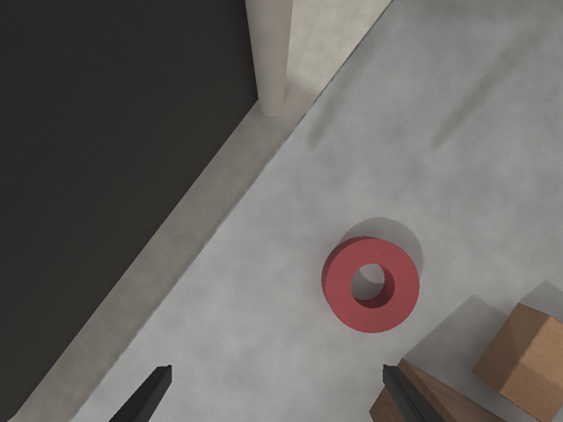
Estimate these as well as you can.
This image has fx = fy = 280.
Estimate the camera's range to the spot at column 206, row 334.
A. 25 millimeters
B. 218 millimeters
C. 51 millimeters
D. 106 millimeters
B
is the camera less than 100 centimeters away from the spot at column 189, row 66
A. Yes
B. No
A
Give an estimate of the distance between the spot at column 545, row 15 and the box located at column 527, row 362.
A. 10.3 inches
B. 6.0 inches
A
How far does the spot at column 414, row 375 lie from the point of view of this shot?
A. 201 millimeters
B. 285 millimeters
A
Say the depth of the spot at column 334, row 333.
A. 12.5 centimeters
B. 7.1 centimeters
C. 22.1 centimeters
C
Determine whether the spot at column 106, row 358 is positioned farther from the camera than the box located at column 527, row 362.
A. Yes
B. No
A
